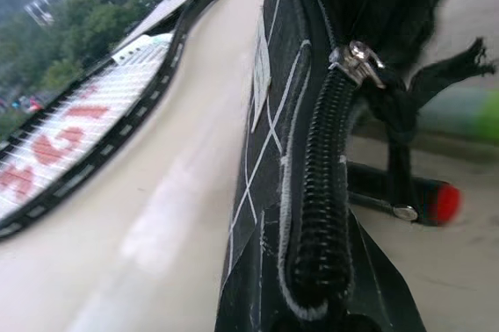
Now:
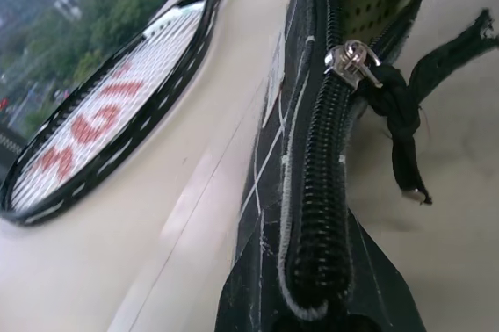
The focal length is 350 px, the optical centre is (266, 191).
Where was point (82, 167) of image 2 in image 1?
[42, 188]
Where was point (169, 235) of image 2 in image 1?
[122, 263]
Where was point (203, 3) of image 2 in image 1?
[172, 33]
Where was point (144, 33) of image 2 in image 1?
[113, 57]
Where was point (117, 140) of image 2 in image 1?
[80, 163]
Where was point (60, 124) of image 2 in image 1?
[21, 142]
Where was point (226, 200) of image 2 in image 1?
[177, 232]
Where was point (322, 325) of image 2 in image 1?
on the gripper
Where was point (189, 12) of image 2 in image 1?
[158, 42]
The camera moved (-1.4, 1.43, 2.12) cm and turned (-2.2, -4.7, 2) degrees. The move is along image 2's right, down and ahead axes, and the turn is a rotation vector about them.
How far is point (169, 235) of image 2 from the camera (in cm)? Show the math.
In image 1: (122, 263)
Lens distortion: small
Without the rotation = (122, 263) rotated by (2.2, 4.7, -2) degrees = (158, 252)
Shift in y = 252 - 235 = 17 px
Pixels from centre = 252 - 191 = 61 px
Depth = (focal length * move down - pixels from centre * move ahead) / shift = (350 * 1.43 - 61 * 2.12) / 17 = (500.5 - 129.32) / 17 = 371.18 / 17 = 21.8 cm
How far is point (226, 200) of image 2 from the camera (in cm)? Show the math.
In image 1: (177, 232)
Lens distortion: small
Without the rotation = (177, 232) rotated by (2.2, 4.7, -2) degrees = (208, 220)
Shift in y = 220 - 200 = 20 px
Pixels from centre = 220 - 191 = 29 px
Depth = (focal length * move down - pixels from centre * move ahead) / shift = (350 * 1.43 - 29 * 2.12) / 20 = (500.5 - 61.48) / 20 = 439.02 / 20 = 22.0 cm
